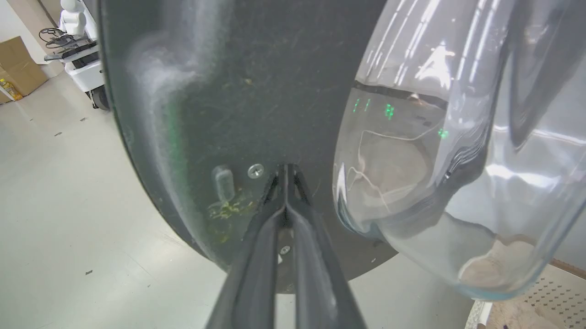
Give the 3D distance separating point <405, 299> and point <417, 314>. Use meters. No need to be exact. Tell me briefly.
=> About 0.03 m.
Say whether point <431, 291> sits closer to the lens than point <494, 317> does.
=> No
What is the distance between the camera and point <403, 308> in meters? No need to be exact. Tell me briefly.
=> Close to 0.47 m.
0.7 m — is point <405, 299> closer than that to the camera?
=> Yes
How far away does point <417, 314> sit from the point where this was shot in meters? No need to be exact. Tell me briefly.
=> Depth: 0.46 m.
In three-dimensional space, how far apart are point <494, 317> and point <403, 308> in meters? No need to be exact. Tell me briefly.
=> It's about 0.17 m.
